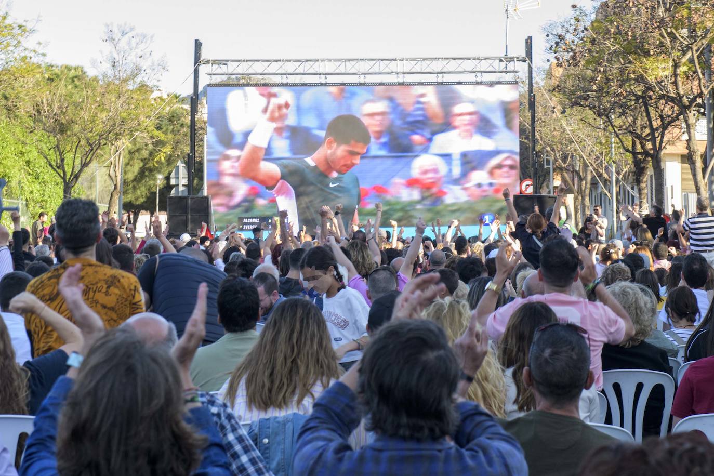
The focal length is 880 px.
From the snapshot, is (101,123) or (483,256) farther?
(101,123)

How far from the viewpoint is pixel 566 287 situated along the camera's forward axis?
14.9 ft

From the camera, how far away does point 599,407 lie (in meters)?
4.01

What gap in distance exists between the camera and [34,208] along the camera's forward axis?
33.6 m

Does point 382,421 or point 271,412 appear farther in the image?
point 271,412

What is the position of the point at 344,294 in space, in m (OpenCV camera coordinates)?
(-0.09, 0.38, 5.95)

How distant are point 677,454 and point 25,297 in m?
2.19

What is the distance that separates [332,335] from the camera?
5773 millimetres

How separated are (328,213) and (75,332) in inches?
297

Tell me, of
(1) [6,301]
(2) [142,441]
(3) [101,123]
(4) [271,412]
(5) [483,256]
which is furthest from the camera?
(3) [101,123]

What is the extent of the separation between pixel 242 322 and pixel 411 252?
3.21 meters

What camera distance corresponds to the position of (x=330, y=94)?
26141 mm

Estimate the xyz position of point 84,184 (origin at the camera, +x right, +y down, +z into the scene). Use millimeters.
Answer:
(-14043, -2750, 45469)

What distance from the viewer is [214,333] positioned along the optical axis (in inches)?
219

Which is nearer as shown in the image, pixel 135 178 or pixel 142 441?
pixel 142 441

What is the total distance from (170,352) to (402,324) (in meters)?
0.58

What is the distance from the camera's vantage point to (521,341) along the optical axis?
13.1 feet

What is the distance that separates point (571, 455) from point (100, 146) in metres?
31.2

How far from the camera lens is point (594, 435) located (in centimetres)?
270

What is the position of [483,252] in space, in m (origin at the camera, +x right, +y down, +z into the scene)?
(1.58, 0.18, 11.04)

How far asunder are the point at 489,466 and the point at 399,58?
24.8m

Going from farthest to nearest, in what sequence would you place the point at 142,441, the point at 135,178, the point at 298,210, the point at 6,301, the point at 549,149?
the point at 135,178 → the point at 549,149 → the point at 298,210 → the point at 6,301 → the point at 142,441

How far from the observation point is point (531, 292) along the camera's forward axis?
5.28 meters
